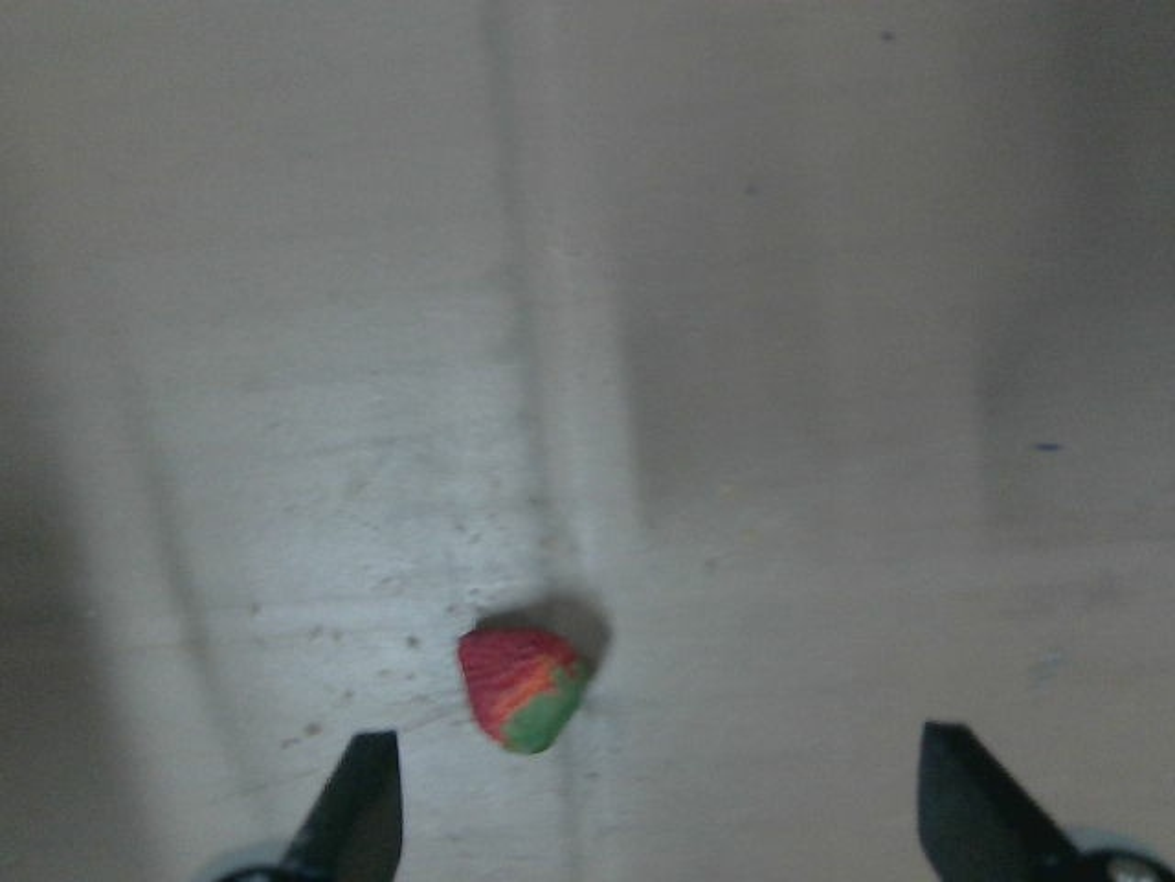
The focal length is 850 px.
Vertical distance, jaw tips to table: 0.08 m
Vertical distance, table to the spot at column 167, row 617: 0.00 m
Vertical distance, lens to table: 0.22 m
